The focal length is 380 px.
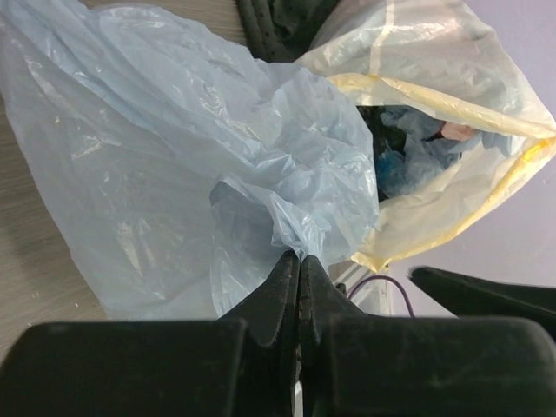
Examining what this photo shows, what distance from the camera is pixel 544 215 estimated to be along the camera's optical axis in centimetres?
63.2

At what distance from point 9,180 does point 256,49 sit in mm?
295

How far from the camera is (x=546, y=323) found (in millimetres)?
169

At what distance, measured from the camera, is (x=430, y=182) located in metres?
0.533

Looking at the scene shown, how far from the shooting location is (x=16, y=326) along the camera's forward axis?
0.963 feet

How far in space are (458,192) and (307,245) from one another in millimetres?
389

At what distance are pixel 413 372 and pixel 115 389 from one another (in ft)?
0.081

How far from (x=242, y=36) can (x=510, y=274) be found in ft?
2.112

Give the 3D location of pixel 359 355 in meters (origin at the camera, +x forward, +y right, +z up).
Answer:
(0.032, 0.007, -0.013)

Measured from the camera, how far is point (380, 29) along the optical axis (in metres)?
0.412

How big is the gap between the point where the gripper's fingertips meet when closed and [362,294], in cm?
66.1

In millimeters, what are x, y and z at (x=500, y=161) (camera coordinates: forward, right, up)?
(442, 275, 58)

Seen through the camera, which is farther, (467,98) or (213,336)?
(467,98)

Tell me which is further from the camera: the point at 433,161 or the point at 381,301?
the point at 381,301

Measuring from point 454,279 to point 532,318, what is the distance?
4.0 centimetres

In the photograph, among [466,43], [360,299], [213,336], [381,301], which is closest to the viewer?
[213,336]

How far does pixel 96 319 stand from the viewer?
14.07 inches

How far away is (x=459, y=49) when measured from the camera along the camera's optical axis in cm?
42.0

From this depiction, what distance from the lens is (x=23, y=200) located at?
293 mm

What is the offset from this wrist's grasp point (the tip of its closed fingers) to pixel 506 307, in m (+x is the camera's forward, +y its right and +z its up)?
(0.026, 0.104, -0.030)

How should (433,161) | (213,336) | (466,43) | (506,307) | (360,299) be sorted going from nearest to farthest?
(213,336) → (506,307) → (466,43) → (433,161) → (360,299)

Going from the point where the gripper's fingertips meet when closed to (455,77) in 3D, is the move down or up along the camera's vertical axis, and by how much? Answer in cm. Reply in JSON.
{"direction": "up", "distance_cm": 16.0}

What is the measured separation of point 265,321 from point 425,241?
0.439 meters

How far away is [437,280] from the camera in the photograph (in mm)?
187

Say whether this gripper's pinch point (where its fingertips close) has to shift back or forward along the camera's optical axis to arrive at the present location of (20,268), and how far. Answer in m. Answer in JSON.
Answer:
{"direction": "forward", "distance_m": 0.145}

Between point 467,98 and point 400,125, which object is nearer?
point 467,98

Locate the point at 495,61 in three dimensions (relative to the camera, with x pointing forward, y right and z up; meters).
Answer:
(0.406, 0.246, 0.167)
